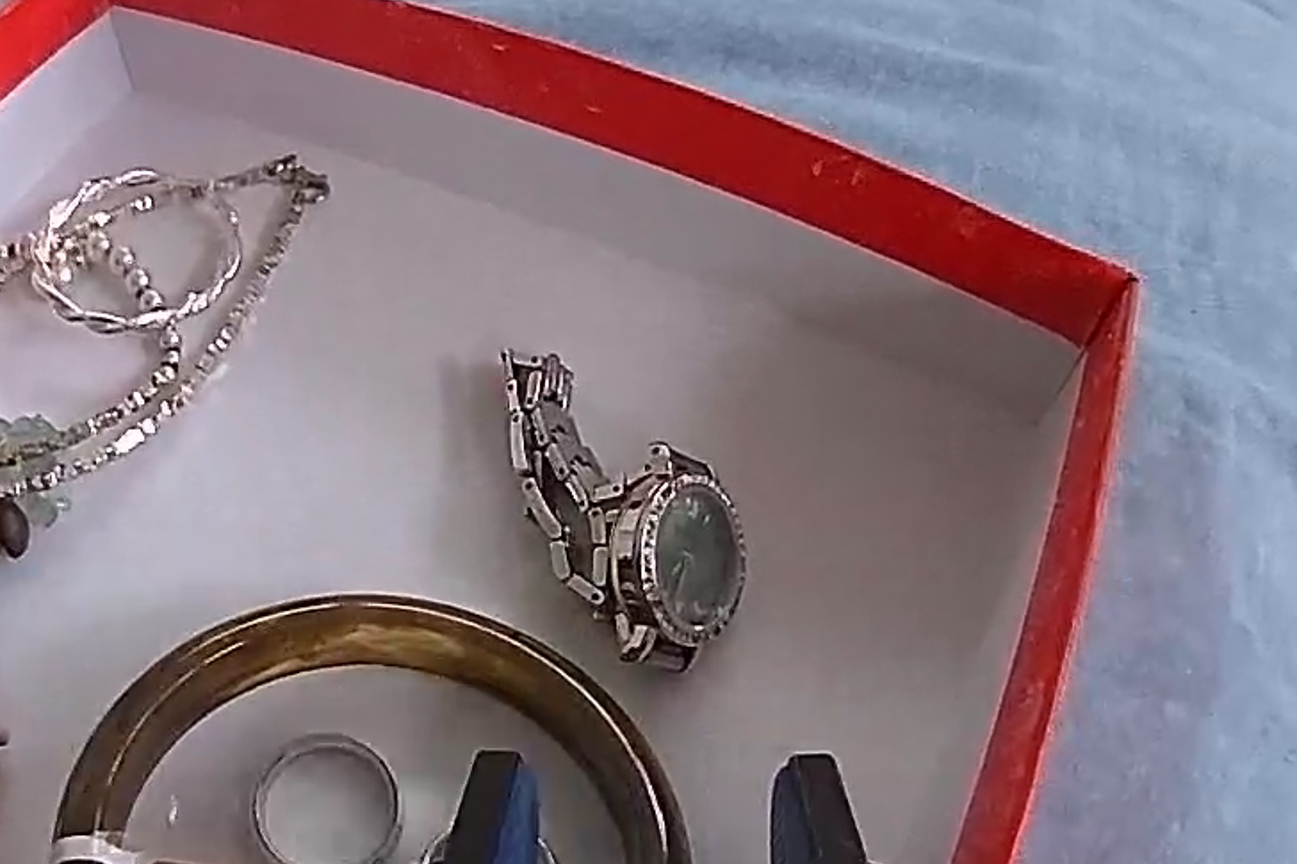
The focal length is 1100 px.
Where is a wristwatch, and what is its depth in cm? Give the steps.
Position in the image: (651, 547)
Edges: (549, 545), (673, 447)
Size in pixels = √((673 − 549)² + (545 − 447)²) = 158 px
Physical size ≈ 2.2 cm
Distance = focal length × physical size / size in pixels = 1100 × 2.2 / 158 = 15.3 cm
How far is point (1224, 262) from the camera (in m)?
0.218
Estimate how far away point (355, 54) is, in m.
0.177
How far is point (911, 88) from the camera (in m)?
0.228
